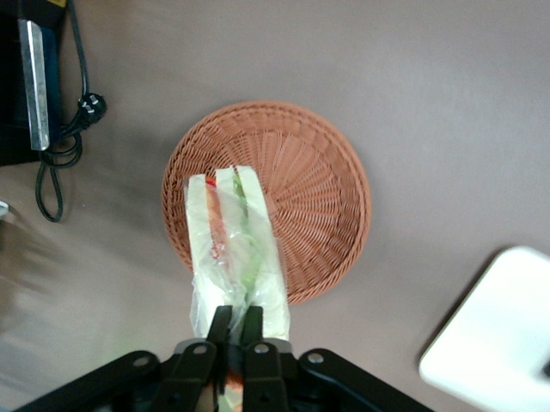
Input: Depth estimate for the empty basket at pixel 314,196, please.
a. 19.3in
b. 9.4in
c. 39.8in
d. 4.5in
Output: a. 19.3in
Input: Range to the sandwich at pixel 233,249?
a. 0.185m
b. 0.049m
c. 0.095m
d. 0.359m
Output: a. 0.185m
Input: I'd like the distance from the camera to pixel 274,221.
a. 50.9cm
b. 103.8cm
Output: a. 50.9cm
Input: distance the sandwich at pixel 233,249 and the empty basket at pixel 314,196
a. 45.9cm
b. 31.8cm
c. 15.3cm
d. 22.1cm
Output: b. 31.8cm
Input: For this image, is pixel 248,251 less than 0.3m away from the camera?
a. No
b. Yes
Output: b. Yes
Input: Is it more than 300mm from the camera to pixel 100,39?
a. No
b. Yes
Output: b. Yes
